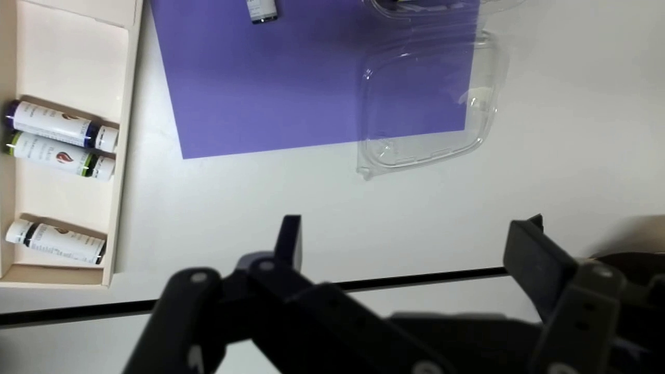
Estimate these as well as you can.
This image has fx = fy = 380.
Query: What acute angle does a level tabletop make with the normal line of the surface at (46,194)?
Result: 88 deg
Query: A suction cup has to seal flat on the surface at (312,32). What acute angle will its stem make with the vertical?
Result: 0 deg
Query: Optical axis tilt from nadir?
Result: 29 deg
